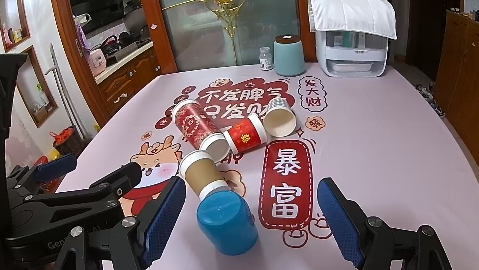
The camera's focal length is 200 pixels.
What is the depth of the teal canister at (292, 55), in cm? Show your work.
Physical size ~ 10.6 cm
Edges: (273, 57), (303, 54)
Apparent size = sqrt((303 - 273)**2 + (57 - 54)**2) = 30 px
Distance = focal length * physical size / apparent size = 200 * 10.6 / 30 = 70.7 cm
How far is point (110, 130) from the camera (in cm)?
60.3
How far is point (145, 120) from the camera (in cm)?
61.1
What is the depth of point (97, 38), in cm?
156.4
